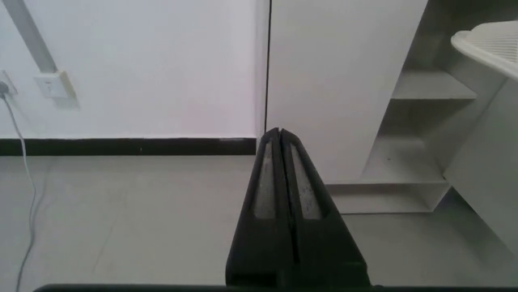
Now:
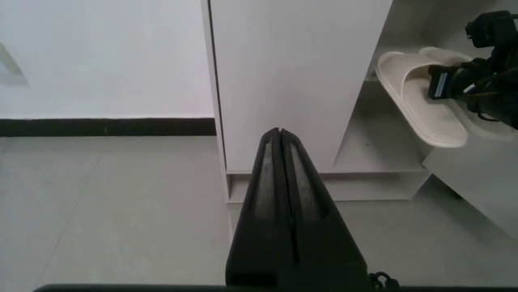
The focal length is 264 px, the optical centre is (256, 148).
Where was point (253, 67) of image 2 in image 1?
[300, 85]
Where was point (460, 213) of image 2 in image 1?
[480, 225]
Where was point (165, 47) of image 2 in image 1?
[206, 73]
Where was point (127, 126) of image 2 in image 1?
[163, 146]
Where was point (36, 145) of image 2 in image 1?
[76, 163]
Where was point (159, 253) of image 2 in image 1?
[198, 262]
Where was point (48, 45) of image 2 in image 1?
[104, 72]
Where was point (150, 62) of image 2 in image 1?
[192, 86]
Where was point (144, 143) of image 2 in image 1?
[178, 162]
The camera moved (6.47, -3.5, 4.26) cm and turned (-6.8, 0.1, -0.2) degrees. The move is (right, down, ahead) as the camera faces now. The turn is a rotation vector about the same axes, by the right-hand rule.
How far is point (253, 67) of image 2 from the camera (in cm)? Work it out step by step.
In image 1: (300, 85)
Lens distortion: small
Without the rotation = (300, 85) rotated by (6.8, -0.1, 0.2) degrees = (301, 51)
Shift in x = 301 - 253 = 48 px
Pixels from centre = 301 - 256 = 45 px
Depth = (focal length × move right - pixels from centre × move ahead) / shift = (264 × 6.47 - 45 × 4.26) / 48 = (1708.08 - 191.7) / 48 = 1516.38 / 48 = 31.6 cm
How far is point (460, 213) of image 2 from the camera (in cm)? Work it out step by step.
In image 1: (480, 225)
Lens distortion: too large to triangulate
Depth by eye ≈ 54.2 cm
